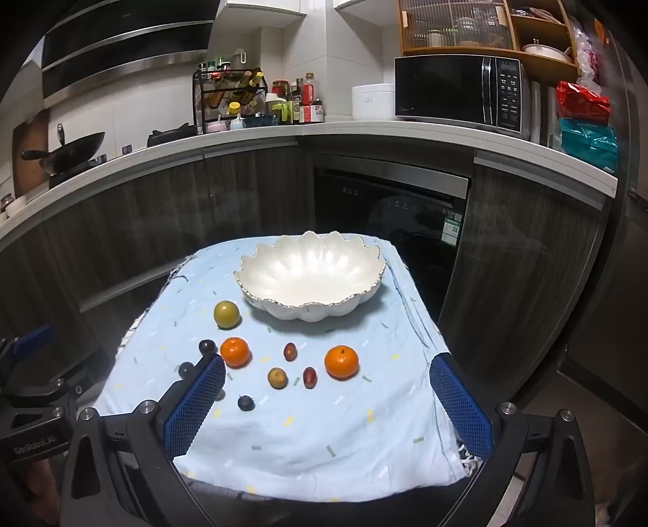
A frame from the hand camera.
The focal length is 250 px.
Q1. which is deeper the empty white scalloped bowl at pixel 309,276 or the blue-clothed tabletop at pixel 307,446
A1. That's the empty white scalloped bowl.

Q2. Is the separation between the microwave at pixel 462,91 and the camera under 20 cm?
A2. no

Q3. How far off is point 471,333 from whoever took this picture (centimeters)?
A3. It's 61.0 cm away.

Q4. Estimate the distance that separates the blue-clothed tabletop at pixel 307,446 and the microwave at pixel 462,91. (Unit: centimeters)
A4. Looks like 89.1 cm.

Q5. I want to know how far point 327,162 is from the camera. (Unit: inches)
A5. It's 32.4 in away.

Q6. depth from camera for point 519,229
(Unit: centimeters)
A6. 41.5 cm.

